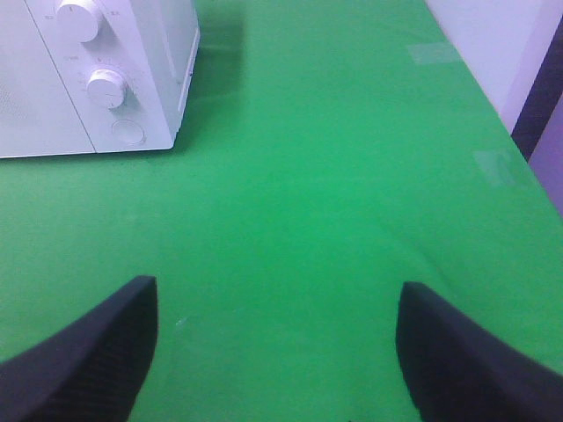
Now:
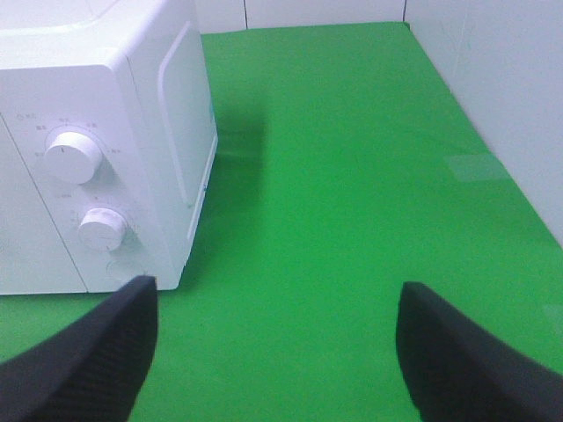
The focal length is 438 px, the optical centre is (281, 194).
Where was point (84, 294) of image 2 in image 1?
[91, 154]
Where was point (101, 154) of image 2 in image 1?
[102, 16]
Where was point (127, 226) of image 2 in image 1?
[127, 86]
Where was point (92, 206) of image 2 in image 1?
[97, 67]
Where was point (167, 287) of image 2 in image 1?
[163, 147]
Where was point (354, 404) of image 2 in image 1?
[318, 222]
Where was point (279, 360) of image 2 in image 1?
[259, 197]
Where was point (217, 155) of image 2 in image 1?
[200, 47]
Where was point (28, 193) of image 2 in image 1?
[41, 56]
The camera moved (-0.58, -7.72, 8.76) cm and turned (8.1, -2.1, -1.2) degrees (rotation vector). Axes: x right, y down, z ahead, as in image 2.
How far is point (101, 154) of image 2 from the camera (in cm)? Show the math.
Match in image 1: (102, 16)
Lens distortion: small
Corrected for the turn = (102, 16) rotated by (-8.1, 2.1, 1.2) degrees = (131, 83)
Disparity in y = 83 - 154 = -71 px
Pixels from centre = 83 - 194 = -111 px
Depth = (focal length * move down - pixels from centre * move ahead) / disparity = (438 * (-7.72) - (-111) * 8.76) / (-71) = (-3381.36 - (-972.36)) / (-71) = -2409 / (-71) = 33.9 cm
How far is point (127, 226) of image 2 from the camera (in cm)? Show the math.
Match in image 1: (127, 86)
Lens distortion: small
Corrected for the turn = (127, 86) rotated by (-8.1, 2.1, 1.2) degrees = (150, 148)
Disparity in y = 148 - 226 = -78 px
Pixels from centre = 148 - 194 = -46 px
Depth = (focal length * move down - pixels from centre * move ahead) / disparity = (438 * (-7.72) - (-46) * 8.76) / (-78) = (-3381.36 - (-402.96)) / (-78) = -2978.4 / (-78) = 38.2 cm
